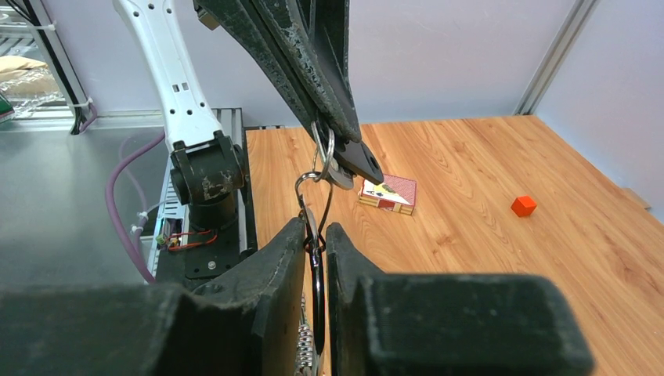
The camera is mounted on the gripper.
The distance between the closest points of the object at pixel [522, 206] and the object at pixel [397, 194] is 170 millimeters.
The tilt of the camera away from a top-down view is 46 deg.
